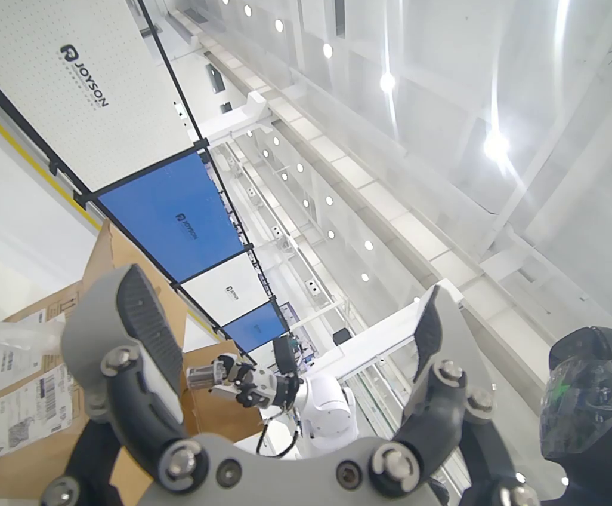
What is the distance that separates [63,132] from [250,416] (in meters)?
2.413

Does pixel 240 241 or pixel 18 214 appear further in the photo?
pixel 240 241

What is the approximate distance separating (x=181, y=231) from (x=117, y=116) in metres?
1.237

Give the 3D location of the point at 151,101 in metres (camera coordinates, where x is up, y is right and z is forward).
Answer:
(1.112, -1.131, 2.056)

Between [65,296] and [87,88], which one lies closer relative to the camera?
[65,296]

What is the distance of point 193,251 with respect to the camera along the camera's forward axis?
10.703 feet

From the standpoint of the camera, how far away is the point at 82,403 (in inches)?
11.40

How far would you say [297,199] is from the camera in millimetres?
7950

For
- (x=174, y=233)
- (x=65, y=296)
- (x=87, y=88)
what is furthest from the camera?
(x=174, y=233)

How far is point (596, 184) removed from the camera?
10.073 feet

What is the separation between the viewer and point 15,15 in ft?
4.618

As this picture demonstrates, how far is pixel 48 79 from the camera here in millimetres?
1684

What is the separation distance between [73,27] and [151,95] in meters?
0.558

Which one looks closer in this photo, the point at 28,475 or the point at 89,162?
the point at 28,475

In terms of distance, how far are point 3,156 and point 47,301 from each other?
1979 millimetres

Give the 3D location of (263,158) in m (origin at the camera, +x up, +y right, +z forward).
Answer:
(2.629, -1.167, 8.071)

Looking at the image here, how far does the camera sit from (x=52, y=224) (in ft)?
5.758

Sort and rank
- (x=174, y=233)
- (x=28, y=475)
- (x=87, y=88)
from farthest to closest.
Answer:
(x=174, y=233)
(x=87, y=88)
(x=28, y=475)

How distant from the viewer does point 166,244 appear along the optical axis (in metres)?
3.003

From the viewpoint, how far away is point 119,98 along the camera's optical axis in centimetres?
194.3

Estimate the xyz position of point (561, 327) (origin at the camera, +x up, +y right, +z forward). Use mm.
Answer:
(-1054, 3659, 4023)

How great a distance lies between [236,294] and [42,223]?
2.766 m

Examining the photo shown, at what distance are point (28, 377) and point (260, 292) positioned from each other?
4.188 meters
